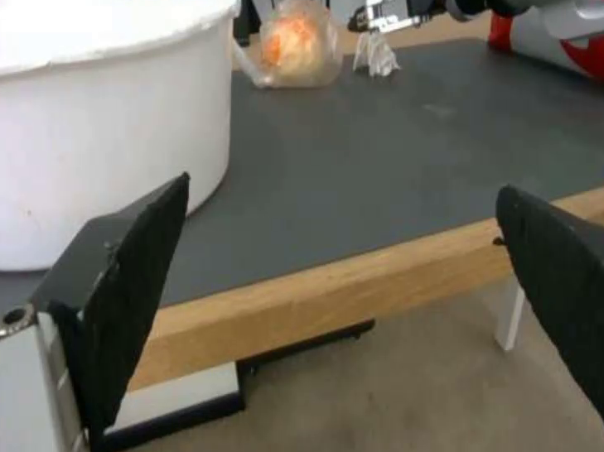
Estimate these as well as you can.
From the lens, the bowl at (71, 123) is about 7.4 inches away.
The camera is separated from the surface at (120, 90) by 7.6 inches.
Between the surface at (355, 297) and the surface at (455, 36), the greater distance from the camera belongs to the surface at (455, 36).
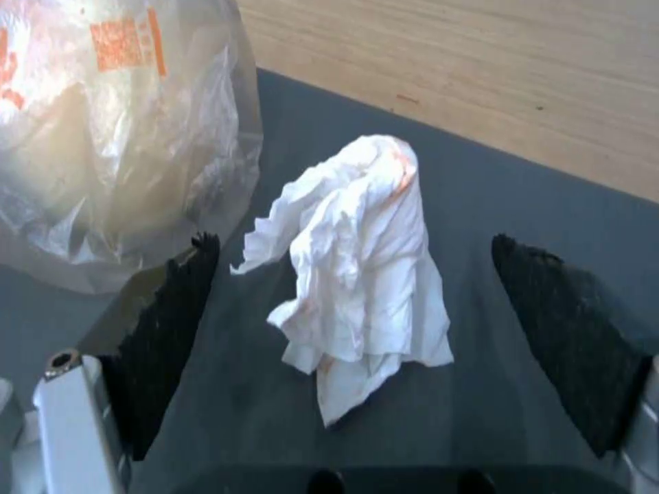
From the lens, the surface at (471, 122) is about 6.5 inches away.
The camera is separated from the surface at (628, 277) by 4.8 inches.
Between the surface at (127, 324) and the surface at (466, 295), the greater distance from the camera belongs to the surface at (466, 295).
